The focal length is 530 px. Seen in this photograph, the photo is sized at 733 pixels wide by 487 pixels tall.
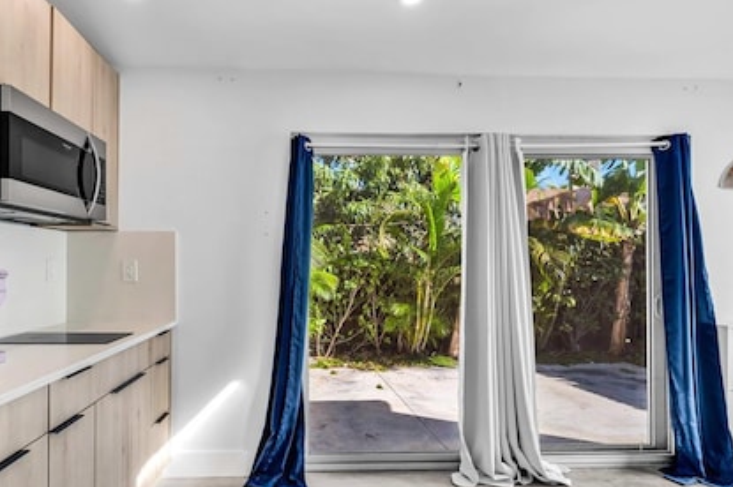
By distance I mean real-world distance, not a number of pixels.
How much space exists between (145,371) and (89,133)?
117 centimetres

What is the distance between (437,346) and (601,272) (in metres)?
1.13

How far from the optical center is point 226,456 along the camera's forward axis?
294 centimetres

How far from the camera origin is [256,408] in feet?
9.84

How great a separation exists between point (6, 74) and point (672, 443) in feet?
12.9

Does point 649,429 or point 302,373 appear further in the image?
point 649,429

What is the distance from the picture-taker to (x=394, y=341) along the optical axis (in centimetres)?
326

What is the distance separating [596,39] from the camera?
9.49 feet

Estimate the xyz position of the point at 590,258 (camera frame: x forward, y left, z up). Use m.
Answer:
(3.50, -1.37, -0.10)

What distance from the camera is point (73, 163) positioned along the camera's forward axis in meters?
2.08

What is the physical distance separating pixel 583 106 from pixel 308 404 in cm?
246

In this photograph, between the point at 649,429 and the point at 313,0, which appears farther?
the point at 649,429

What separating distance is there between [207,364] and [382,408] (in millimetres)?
1106

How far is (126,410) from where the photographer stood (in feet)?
7.02

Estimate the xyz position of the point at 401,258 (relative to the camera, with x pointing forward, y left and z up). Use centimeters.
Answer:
(328, -20, -10)

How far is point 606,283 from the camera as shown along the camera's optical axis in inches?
138

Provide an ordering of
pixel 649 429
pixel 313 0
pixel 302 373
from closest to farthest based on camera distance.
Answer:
pixel 313 0
pixel 302 373
pixel 649 429

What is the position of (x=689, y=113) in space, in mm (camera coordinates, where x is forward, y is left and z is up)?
(3514, -1922, 777)

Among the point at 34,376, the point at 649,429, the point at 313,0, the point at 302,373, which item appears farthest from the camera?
the point at 649,429

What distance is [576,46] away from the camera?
296 cm

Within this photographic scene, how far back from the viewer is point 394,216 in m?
3.29

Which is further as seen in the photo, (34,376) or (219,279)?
(219,279)

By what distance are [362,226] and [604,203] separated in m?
1.51
